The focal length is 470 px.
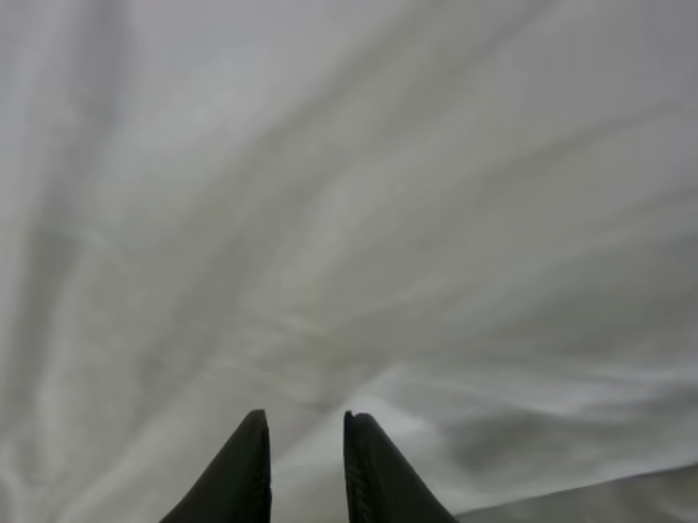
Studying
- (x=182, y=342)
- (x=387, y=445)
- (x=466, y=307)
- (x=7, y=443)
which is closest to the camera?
(x=387, y=445)

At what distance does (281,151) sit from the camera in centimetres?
10.2

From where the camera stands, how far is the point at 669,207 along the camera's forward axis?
3.44 inches

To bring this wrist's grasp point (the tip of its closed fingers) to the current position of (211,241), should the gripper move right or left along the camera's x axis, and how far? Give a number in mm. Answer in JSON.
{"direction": "left", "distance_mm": 26}

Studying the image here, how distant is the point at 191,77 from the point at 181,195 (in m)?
0.027

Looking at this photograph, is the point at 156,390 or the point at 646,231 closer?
the point at 646,231

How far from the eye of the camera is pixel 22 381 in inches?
5.56

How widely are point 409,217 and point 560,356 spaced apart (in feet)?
0.138

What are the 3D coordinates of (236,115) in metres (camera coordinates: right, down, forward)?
(-0.025, -0.032, 0.102)

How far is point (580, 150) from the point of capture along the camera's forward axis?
88 mm

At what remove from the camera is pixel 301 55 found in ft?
0.314

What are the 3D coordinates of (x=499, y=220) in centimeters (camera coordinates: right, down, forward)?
(2.9, -0.8, 9.5)

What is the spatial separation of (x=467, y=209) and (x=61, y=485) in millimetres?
153

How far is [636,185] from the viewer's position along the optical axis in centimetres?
8.8

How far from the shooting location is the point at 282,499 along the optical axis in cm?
12.7

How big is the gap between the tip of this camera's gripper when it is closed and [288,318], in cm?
2.8

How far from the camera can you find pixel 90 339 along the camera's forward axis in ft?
0.426

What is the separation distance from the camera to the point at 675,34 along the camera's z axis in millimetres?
81

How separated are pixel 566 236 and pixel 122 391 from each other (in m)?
0.121

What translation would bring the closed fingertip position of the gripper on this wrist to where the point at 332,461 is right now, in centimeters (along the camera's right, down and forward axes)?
(0.2, 1.6, 2.4)

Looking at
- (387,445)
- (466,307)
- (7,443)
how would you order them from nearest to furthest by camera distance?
1. (387,445)
2. (466,307)
3. (7,443)

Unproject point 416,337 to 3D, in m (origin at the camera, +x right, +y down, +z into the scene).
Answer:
(0.015, 0.017, 0.106)

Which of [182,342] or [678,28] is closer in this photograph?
[678,28]

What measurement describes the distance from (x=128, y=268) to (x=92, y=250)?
12mm

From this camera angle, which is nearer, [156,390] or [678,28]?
[678,28]

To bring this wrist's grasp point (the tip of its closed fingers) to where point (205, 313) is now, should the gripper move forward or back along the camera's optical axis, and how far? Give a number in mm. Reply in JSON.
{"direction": "forward", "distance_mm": 23}

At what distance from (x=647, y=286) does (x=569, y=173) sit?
0.086 feet
